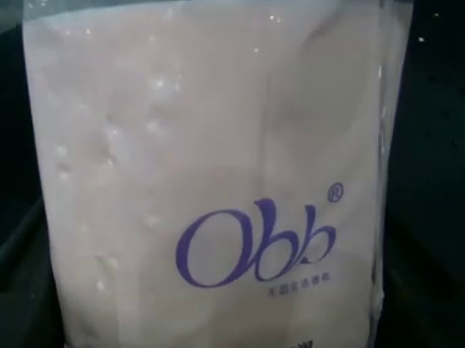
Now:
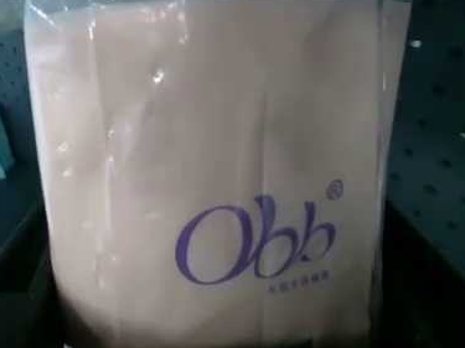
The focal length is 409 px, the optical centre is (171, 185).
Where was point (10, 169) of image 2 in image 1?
out of view
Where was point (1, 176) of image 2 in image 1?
out of view
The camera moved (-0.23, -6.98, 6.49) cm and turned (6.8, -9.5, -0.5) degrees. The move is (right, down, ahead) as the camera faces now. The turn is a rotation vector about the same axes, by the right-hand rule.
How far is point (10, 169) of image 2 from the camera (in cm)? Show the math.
Same point in image 1: out of view, so can't triangulate
Depth ≈ 60.6 cm
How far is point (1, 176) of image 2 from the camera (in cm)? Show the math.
Same point in image 1: out of view, so can't triangulate
Depth ≈ 58.8 cm
